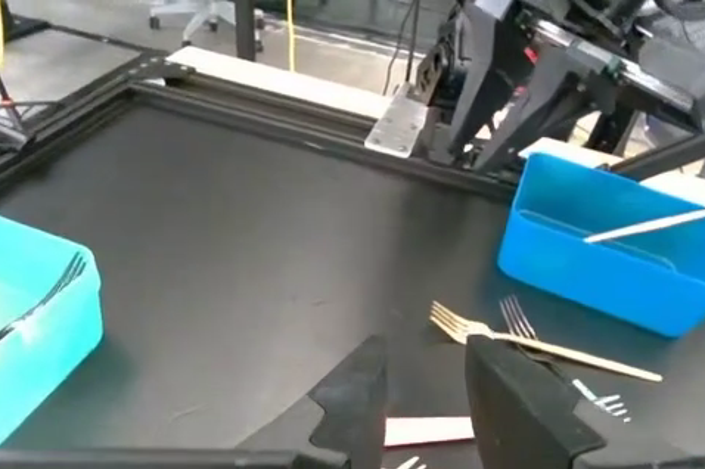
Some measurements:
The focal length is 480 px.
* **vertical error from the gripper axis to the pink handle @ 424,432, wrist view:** down 142 millimetres
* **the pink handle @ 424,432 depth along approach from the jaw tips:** 149 millimetres
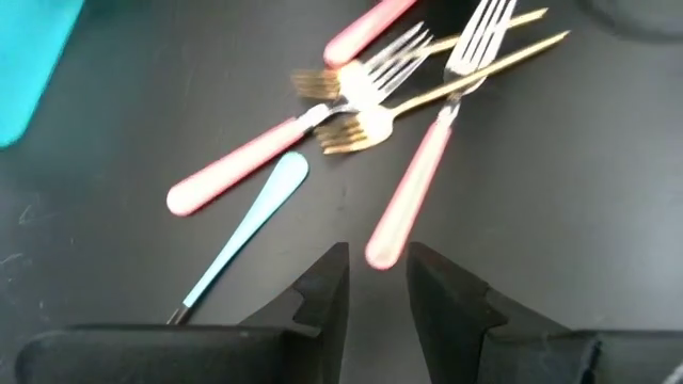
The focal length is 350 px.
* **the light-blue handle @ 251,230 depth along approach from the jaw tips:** 92 millimetres
